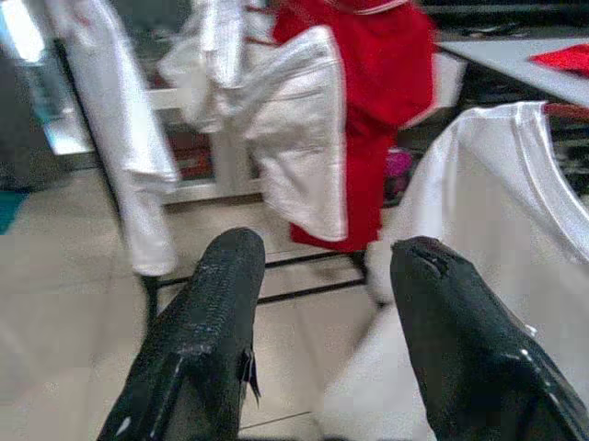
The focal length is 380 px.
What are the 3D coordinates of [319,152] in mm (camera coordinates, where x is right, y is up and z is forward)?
(48, 136, 748)

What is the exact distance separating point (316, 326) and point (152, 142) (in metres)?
0.626

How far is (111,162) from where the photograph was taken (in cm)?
74.0

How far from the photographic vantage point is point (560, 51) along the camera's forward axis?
66.5 cm

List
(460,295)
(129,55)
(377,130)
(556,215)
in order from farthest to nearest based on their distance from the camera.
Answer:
(377,130)
(129,55)
(556,215)
(460,295)

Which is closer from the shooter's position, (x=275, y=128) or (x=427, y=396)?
(x=427, y=396)

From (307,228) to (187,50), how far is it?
1.444ft

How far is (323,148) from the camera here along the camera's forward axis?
736 mm

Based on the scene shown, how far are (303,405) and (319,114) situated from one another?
629mm

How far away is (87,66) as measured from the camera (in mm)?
620

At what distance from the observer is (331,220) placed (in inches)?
31.50

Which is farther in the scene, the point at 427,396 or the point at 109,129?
the point at 109,129

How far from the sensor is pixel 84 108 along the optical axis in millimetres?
684

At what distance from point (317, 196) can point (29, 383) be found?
2.591 ft

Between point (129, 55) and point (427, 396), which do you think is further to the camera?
point (129, 55)

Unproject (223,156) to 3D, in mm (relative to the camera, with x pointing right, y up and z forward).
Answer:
(-250, 219, 1291)

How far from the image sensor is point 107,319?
1.003m

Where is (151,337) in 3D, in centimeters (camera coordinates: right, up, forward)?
(-2.3, -1.9, 6.0)

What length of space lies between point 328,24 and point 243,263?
70.4cm

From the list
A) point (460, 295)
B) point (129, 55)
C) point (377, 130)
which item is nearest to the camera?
point (460, 295)

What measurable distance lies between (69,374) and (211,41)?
81.3 cm

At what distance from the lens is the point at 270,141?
2.449 feet

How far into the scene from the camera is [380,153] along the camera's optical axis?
784 millimetres
